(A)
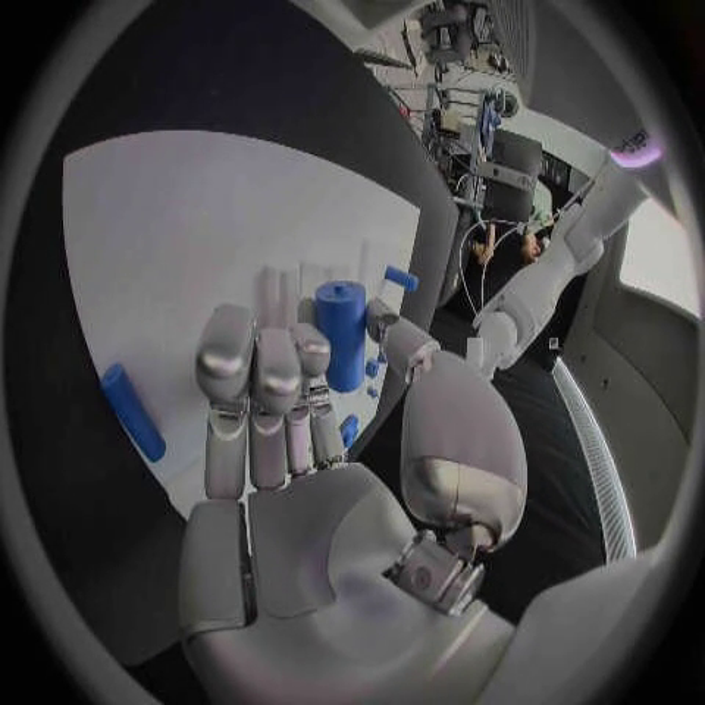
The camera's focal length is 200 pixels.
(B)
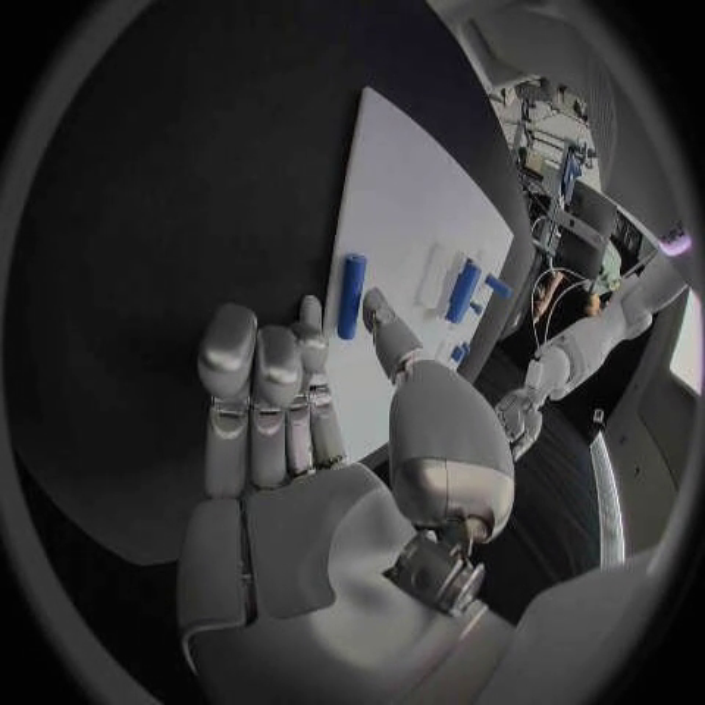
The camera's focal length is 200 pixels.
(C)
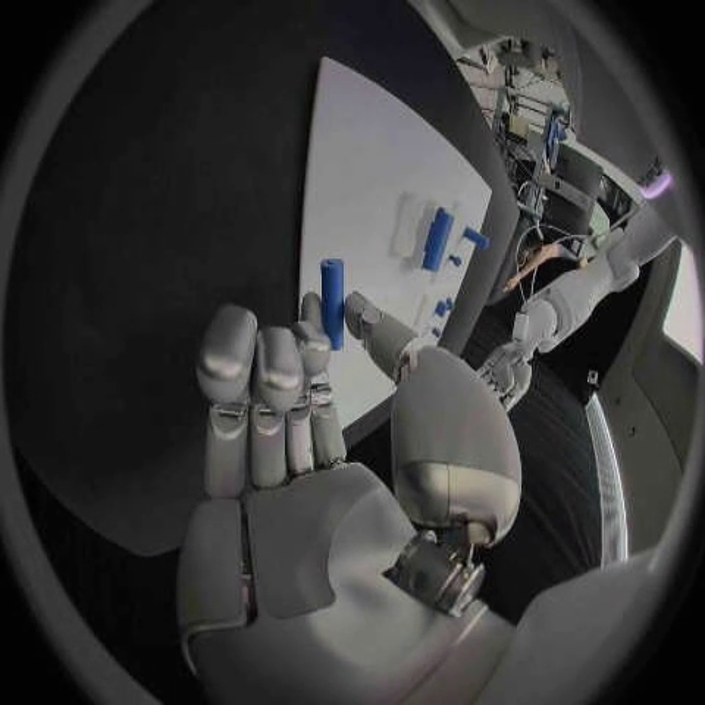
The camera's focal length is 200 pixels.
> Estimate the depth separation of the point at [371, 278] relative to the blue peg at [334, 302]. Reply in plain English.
Roughly 80 mm.
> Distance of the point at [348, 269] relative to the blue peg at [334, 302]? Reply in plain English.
Somewhere around 67 mm.
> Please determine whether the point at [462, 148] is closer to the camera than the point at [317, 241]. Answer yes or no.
No
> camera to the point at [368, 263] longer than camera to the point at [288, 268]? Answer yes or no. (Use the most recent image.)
Yes
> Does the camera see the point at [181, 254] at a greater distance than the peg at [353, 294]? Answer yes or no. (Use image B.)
No
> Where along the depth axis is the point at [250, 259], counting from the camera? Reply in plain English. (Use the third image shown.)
I'd say 127 mm.
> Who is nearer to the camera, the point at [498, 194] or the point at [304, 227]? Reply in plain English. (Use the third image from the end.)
It's the point at [304, 227].
